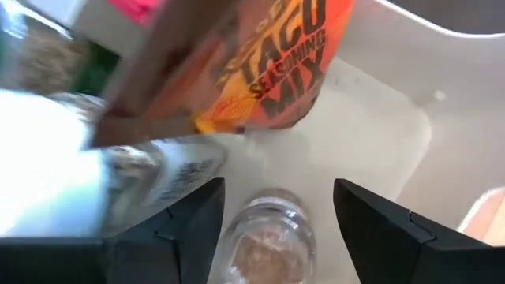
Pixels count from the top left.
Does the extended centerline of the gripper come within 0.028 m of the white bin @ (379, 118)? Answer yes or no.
no
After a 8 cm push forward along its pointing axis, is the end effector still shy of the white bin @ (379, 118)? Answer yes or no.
no
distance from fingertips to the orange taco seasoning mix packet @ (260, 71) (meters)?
~0.052 m
